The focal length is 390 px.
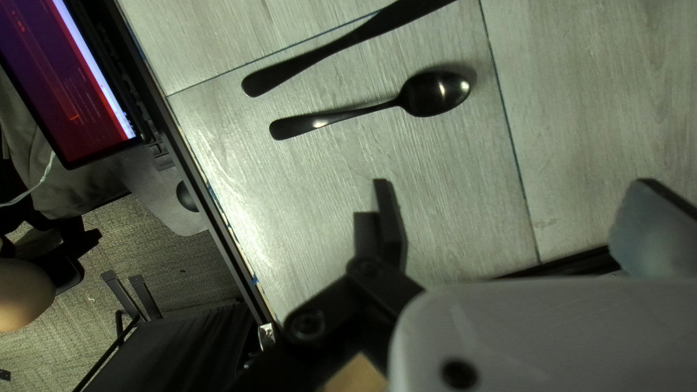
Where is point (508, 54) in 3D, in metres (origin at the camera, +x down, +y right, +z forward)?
(-0.130, 0.154, 0.365)

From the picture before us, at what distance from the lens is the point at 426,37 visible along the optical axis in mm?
362

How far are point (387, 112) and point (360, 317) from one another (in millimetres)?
308

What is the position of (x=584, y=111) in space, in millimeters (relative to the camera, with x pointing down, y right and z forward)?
(-81, 235, 381)

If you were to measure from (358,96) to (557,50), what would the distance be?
18.9cm

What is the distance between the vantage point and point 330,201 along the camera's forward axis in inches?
16.54

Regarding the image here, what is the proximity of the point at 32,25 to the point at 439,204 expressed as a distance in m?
0.454

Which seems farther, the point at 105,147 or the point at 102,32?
the point at 105,147

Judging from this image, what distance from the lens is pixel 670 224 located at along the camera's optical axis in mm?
124

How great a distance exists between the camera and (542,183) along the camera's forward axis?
0.407 m

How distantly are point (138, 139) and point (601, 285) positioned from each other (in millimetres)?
406

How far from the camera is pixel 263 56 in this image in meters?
0.371

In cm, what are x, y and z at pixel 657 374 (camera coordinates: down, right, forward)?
(3.0, 5.2, 6.5)

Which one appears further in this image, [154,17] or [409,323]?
[154,17]

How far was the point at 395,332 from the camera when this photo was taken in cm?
8.0

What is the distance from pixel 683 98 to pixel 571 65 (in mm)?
116

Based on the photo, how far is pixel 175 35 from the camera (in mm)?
366

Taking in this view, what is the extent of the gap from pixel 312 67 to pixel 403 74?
88 millimetres

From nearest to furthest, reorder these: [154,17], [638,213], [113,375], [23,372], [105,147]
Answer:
[638,213] < [154,17] < [105,147] < [113,375] < [23,372]

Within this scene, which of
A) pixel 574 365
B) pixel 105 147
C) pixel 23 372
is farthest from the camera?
pixel 23 372

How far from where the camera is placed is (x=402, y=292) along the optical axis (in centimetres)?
9.8

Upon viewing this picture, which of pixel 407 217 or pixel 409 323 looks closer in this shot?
pixel 409 323

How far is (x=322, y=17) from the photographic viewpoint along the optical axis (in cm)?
35.8
